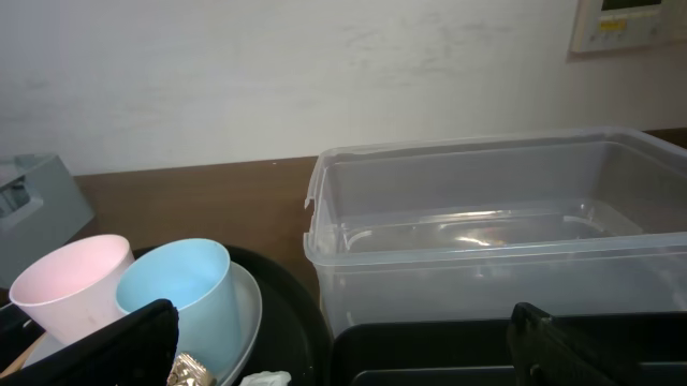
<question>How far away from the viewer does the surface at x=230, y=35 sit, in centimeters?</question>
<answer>54.3 cm</answer>
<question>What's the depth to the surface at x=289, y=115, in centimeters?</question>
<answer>60.0 cm</answer>
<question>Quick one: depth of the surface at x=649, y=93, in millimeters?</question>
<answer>562 mm</answer>
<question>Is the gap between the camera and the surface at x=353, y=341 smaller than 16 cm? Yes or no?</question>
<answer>no</answer>
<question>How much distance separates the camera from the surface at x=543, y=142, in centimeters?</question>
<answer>37.0 cm</answer>
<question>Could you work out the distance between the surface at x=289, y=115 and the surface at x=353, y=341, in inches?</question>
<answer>17.2 in</answer>
